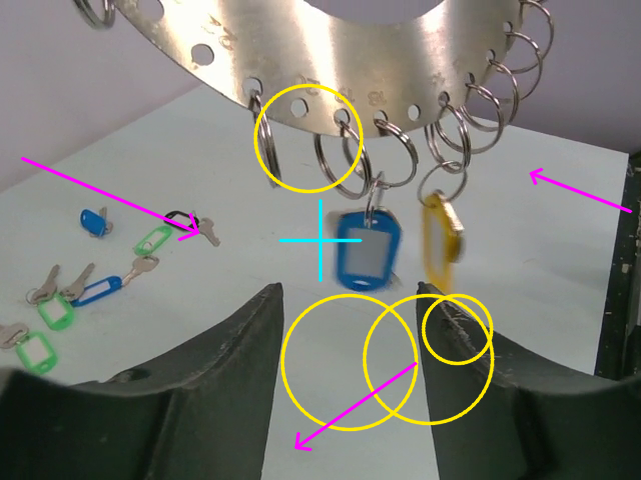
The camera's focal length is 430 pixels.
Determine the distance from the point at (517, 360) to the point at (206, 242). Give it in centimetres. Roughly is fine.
44 cm
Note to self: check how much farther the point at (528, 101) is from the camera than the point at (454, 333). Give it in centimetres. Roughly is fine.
It's 57 cm farther away.
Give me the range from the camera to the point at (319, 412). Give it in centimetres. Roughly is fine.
Maybe 34 cm.
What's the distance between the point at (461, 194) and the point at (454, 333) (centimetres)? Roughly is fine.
Just about 47 cm.
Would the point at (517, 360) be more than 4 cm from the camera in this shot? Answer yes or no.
Yes
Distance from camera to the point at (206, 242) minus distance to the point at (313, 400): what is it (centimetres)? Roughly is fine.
by 14 cm
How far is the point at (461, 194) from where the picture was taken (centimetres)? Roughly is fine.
That's 53 cm.
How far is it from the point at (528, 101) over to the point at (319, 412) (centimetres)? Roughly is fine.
About 59 cm, straight-line.
